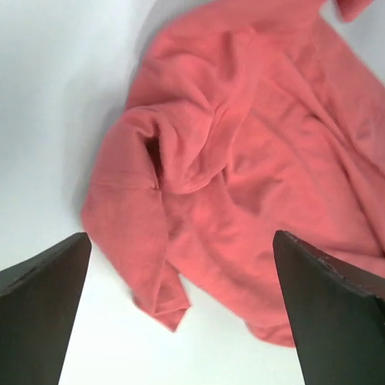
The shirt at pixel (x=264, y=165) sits 12 inches from the camera.
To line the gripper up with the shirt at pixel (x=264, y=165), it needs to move 3 inches right.
